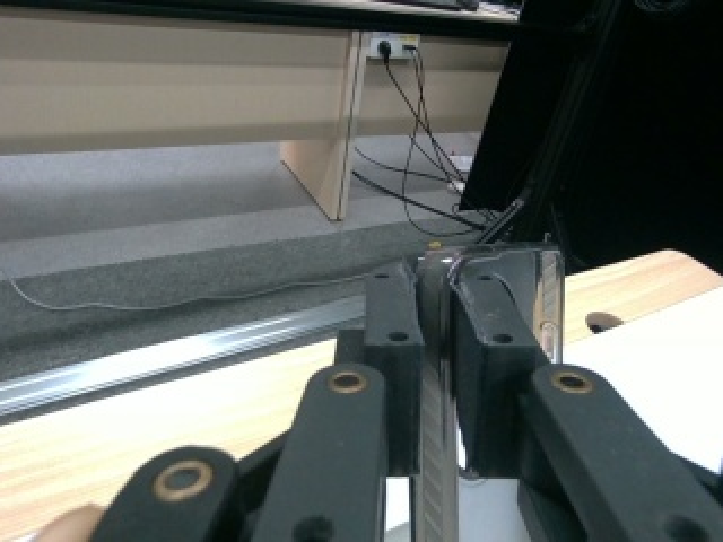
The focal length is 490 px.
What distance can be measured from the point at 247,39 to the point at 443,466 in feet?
4.802

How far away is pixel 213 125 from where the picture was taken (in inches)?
57.47

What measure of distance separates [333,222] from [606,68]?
1.018 meters

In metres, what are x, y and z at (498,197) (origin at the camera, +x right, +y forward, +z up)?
(0.455, 1.605, 0.243)

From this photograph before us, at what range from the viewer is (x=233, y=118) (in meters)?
1.474

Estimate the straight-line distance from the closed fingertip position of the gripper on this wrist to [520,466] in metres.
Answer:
0.045

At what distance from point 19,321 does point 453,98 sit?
1.460 meters

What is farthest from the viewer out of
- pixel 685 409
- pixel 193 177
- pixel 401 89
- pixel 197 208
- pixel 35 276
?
pixel 193 177

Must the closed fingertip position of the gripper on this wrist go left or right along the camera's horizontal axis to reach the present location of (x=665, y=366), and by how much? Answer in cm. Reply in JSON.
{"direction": "right", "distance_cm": 26.4}

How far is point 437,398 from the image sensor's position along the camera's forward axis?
96 mm

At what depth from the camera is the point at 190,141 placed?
4.790 feet

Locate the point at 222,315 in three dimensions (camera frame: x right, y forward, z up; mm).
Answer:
(-384, 1386, -123)

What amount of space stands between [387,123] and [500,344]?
66.42 inches

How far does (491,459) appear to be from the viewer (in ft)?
0.261

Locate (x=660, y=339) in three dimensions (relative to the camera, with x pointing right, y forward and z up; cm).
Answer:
(29.4, 46.4, -6.8)

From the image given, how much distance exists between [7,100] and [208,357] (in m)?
0.781

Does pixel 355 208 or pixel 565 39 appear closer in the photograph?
pixel 565 39

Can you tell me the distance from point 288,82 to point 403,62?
367 mm

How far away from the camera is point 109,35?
1.216 m

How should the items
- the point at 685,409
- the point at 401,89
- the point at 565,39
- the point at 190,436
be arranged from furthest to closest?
the point at 401,89
the point at 565,39
the point at 685,409
the point at 190,436

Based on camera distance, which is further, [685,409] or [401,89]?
[401,89]

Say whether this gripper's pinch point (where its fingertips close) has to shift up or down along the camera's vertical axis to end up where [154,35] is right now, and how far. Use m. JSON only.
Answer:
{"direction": "up", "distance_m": 0.603}

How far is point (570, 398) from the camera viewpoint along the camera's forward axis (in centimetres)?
6.5

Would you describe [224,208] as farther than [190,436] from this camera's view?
Yes

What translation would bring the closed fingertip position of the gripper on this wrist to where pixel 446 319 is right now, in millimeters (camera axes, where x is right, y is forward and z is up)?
(2, -12, -2)

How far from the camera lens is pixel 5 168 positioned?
6.141 feet

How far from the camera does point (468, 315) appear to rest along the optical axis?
85mm
